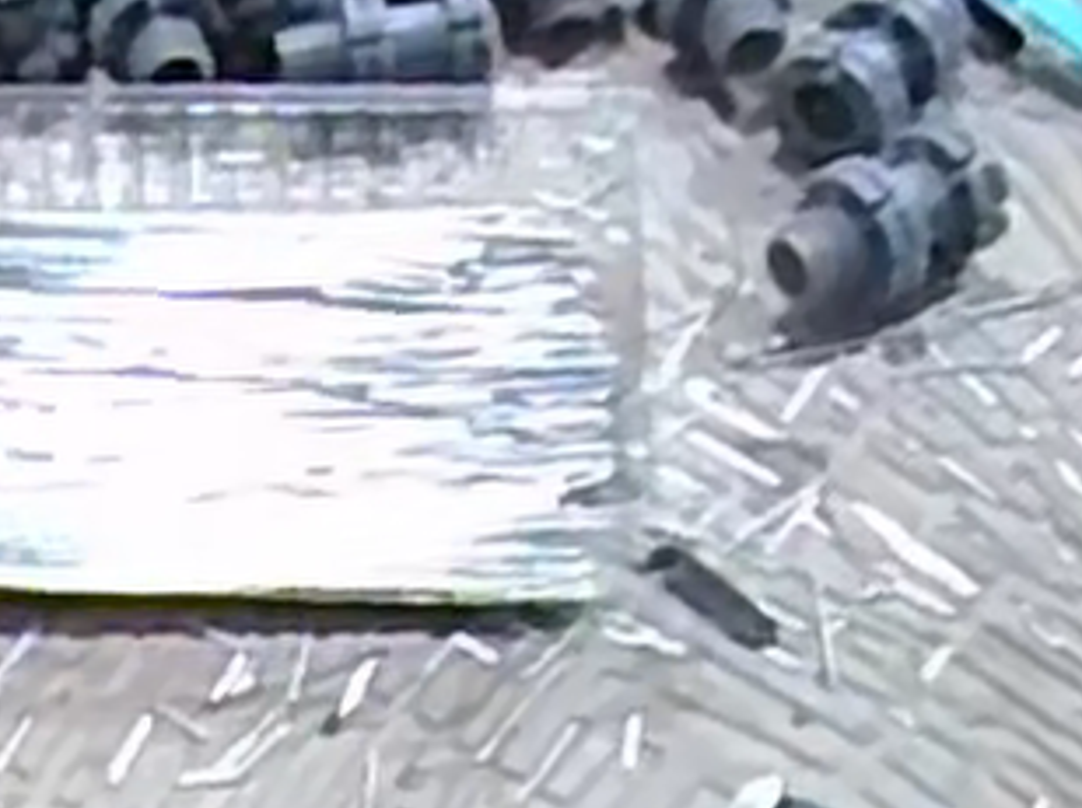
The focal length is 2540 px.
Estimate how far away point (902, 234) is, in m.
0.407
